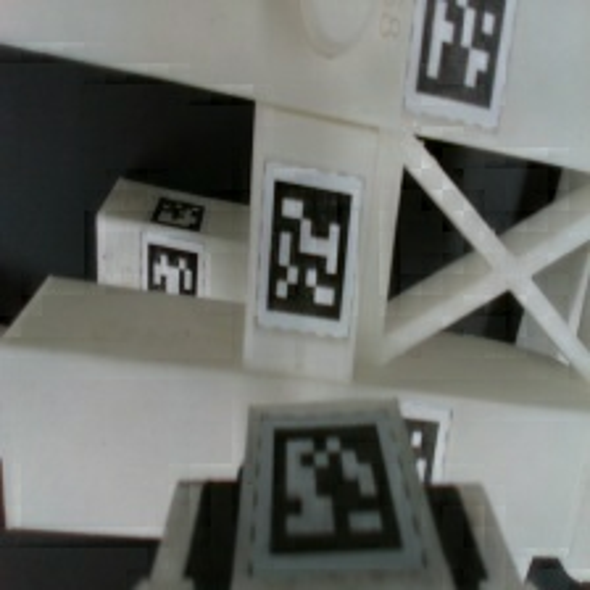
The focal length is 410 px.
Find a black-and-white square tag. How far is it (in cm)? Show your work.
Position in the image: (456, 64)
Edges: (412, 51), (506, 64)
Apparent size = √((506 - 412)² + (64 - 51)²) = 95 px
True size ≈ 2.4 cm
Depth = focal length × true size / apparent size = 410 × 2.4 / 95 = 10.4 cm
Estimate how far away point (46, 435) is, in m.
0.106
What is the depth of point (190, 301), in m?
0.131
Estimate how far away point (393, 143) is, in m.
0.111
